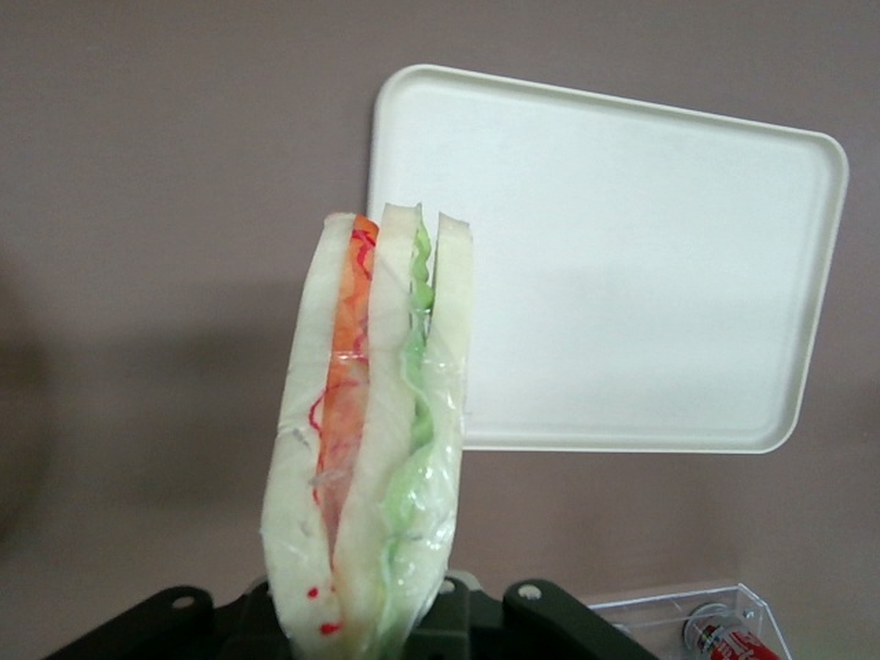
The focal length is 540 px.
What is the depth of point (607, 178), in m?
0.40
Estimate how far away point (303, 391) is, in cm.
10.2
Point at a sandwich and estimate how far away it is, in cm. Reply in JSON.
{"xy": [362, 488], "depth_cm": 9.4}
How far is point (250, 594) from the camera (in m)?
0.11
